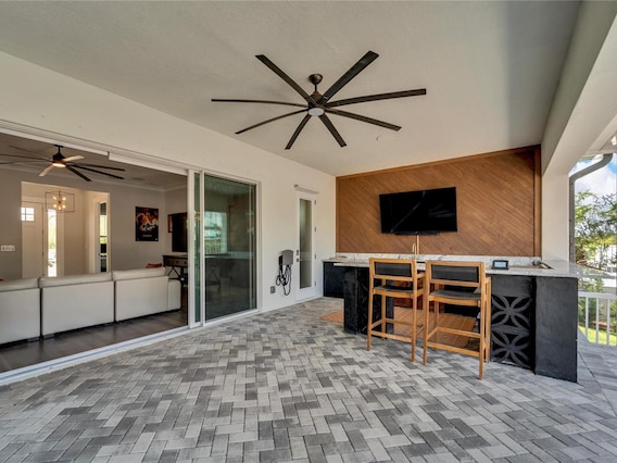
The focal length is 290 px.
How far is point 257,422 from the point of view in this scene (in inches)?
75.7

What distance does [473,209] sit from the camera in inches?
212

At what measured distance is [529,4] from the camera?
192 centimetres

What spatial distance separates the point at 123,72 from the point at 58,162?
2.44 metres

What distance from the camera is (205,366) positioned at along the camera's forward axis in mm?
2748

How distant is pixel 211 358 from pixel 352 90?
3050 millimetres

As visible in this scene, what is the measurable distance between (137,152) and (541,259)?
598cm

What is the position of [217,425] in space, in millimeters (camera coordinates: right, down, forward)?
(-595, 1262, 1882)

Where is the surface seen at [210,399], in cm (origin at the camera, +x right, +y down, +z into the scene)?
(-75, 127, 218)

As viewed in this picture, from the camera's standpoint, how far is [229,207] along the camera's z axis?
4.45 m

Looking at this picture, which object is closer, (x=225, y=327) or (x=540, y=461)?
(x=540, y=461)

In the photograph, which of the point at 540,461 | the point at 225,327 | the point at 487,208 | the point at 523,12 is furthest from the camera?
the point at 487,208

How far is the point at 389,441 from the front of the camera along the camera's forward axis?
177 cm

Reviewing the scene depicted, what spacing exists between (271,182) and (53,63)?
3.10 metres

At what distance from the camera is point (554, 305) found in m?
2.70

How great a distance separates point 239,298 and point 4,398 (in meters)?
2.73

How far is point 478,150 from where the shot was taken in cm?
504

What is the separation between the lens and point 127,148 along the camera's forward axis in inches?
123

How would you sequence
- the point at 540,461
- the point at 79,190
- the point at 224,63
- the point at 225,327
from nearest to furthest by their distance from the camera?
the point at 540,461 < the point at 224,63 < the point at 225,327 < the point at 79,190

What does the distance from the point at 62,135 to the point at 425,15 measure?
3228 millimetres

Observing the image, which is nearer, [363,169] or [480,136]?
[480,136]

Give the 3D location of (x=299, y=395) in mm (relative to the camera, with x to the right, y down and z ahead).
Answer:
(-78, 1269, 2270)

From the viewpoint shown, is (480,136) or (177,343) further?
(480,136)
